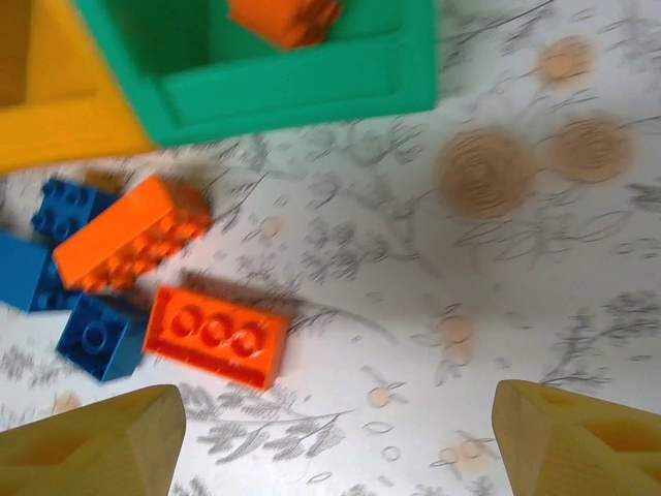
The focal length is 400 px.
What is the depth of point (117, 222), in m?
0.174
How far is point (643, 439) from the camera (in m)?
0.068
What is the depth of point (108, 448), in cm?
6.5
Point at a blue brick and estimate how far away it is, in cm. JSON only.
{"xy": [98, 336], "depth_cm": 18.8}
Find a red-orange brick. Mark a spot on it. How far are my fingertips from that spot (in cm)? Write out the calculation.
Where the fingertips would meet: at (338, 401), depth ≈ 9.3 cm
Red-orange brick: at (215, 336), depth ≈ 18.1 cm
Forward = object depth - fingertip depth = 18.1 - 9.3 = 8.8 cm
Right of the fingertips ≈ -5.4 cm
Down from the fingertips ≈ 0.4 cm
Distance = √(forward² + right² + down²) = √(8.8² + (-5.4)² + 0.4²) = 10.3 cm
